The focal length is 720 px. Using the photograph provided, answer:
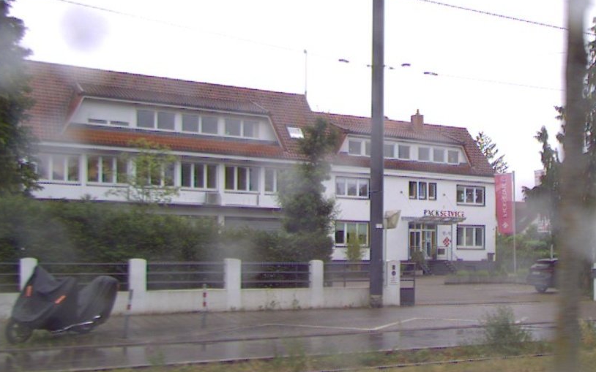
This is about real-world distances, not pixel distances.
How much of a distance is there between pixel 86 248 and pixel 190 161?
88.6 feet

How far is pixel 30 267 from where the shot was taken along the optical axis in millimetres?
18218

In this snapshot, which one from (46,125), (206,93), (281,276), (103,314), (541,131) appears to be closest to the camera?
(103,314)

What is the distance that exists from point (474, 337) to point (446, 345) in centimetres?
68

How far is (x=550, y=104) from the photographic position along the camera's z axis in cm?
2900

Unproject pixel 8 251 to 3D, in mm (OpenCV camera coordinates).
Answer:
(-7032, 1615, 18822)

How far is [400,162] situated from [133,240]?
3396cm

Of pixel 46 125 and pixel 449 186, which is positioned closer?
pixel 46 125

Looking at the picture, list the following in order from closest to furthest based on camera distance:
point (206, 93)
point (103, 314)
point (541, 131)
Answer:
point (103, 314)
point (541, 131)
point (206, 93)

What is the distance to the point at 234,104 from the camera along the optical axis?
155ft

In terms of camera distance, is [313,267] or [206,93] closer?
[313,267]

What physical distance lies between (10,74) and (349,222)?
2649 cm

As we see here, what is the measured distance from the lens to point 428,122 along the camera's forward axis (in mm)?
57765

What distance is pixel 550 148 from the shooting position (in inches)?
1107

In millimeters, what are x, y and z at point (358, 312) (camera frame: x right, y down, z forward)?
(1618, 3209, 18848)

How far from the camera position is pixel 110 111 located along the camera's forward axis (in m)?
44.7

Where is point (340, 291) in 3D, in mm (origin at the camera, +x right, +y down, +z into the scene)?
(1310, 3038, 21372)

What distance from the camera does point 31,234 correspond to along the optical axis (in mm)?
18800

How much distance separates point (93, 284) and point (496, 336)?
8.53 metres

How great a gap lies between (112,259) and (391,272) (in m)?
8.14

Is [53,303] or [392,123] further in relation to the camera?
[392,123]

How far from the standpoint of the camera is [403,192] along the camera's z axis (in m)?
51.6

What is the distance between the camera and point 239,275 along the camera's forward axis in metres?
21.0
